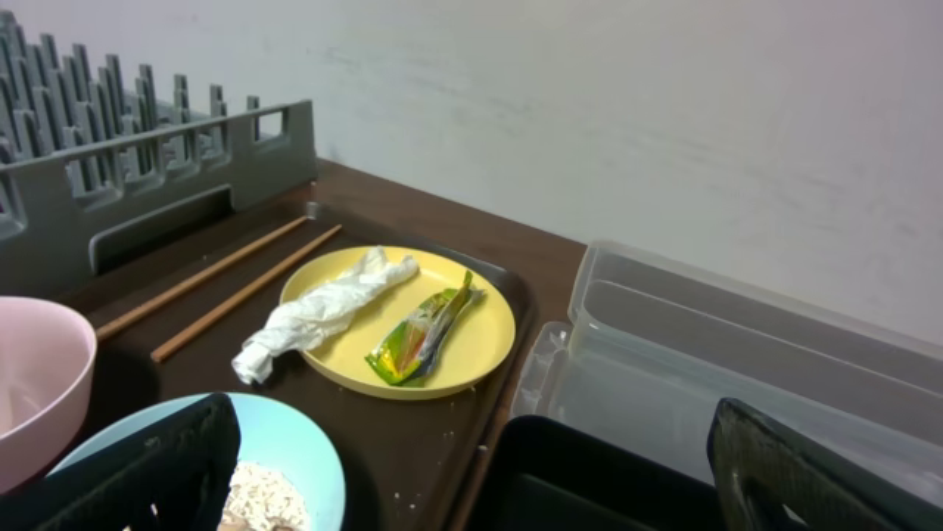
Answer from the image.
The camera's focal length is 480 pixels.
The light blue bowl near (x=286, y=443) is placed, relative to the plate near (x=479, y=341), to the left in this shot.
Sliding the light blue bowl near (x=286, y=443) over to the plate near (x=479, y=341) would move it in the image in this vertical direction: up.
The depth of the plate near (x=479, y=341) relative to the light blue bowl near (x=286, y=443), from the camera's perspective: farther.
